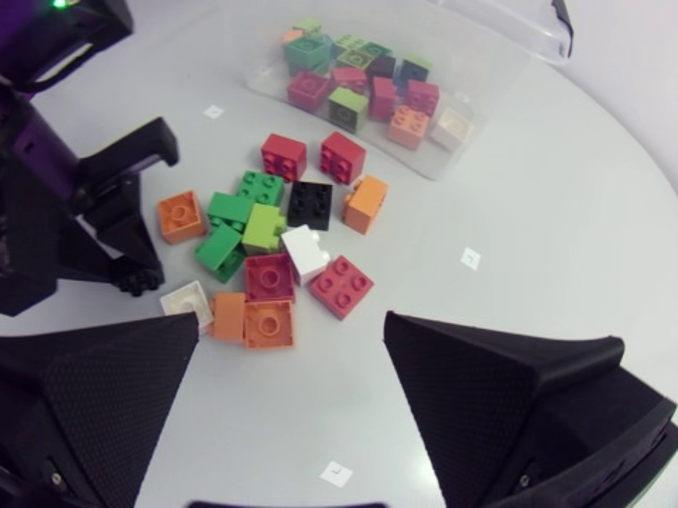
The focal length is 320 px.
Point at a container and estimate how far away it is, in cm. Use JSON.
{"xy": [472, 37], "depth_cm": 12.7}
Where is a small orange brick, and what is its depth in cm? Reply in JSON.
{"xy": [410, 120], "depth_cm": 22.3}
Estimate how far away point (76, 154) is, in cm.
30.2
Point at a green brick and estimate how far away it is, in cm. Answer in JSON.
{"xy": [259, 189], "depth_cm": 24.5}
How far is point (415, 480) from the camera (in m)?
0.169
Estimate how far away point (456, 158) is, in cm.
22.6
